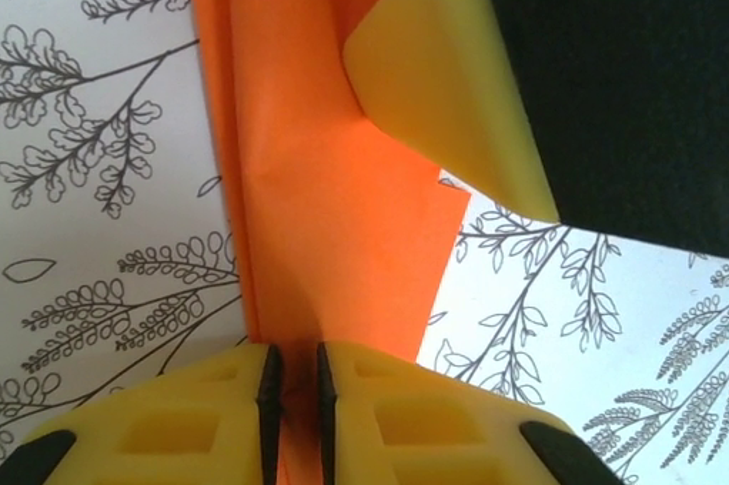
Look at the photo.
> Relative to where the hand is now, is the table cover @ (12, 33) left or right?
1. right 2. left
2
> How much does the wrist need to advance for the fingertips to be even with the paper @ (311, 147)?
1. 13 mm 2. 82 mm 3. 24 mm 4. 44 mm
1
> How far to the side of the end effector does the paper @ (311, 147) lie? In mm, please.
right 2 mm
> How far does the hand have to reach forward to get level with the table cover @ (12, 33)? In mm, please.
9 mm
> State the up/down offset of the table cover @ (12, 33) from the gripper's pointing line in the end effector's frame.
1. up 54 mm 2. down 54 mm
1
